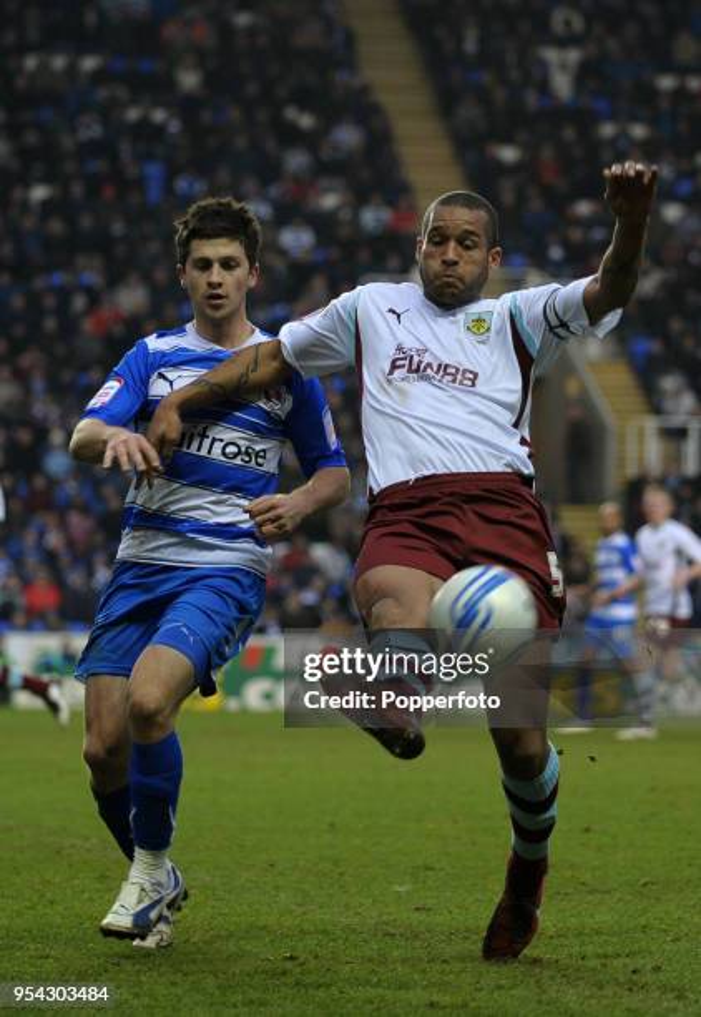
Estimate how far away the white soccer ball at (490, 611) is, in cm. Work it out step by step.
Edges: (430, 611), (537, 611)
Real size ≈ 29.6 cm
Apparent size = 537 - 430 = 107 px
Focal length ≈ 3950 px
Depth = focal length · real size / apparent size = 3950 · 29.6 / 107 = 1092.7 cm
